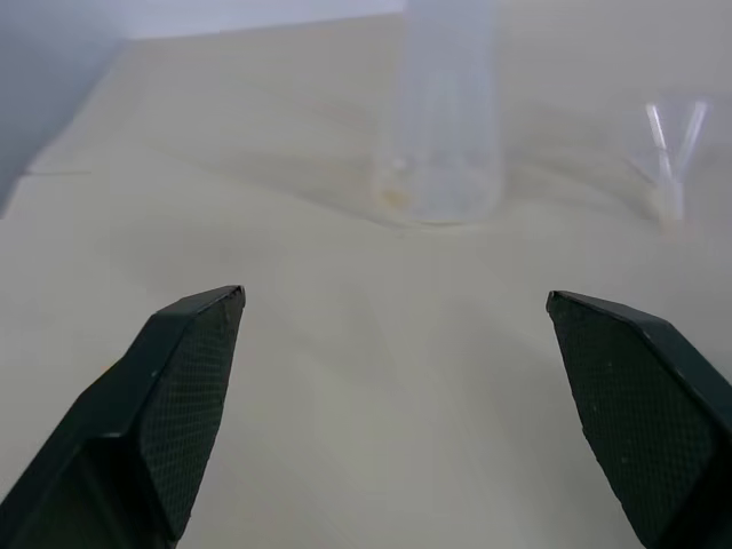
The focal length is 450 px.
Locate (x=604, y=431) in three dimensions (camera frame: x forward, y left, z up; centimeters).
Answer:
(7.9, -4.2, -2.7)

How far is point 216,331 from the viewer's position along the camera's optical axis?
8.4cm

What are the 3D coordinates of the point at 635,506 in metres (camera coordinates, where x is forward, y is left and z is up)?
(0.070, -0.042, -0.036)

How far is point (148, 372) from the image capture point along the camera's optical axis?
6.1 cm

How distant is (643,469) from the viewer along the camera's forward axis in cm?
6.8

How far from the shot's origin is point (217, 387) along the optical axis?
0.281 ft

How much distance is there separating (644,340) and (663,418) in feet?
0.038

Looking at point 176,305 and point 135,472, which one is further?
point 176,305

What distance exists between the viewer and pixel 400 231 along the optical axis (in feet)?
0.897

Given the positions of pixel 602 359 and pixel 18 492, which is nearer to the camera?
pixel 18 492

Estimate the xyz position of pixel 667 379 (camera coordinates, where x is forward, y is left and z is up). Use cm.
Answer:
(6.4, -4.3, -1.5)

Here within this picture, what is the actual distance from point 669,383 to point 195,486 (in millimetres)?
74

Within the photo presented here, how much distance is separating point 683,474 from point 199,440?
0.237ft

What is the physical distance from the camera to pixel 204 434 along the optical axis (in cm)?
7.7

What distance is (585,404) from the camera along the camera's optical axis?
0.088 meters

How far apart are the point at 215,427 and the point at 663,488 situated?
2.89 inches

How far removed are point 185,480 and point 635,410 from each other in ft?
0.233

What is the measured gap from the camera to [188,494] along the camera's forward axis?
70 mm

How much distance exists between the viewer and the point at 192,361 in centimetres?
7.1

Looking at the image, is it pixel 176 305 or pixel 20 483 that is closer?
pixel 20 483
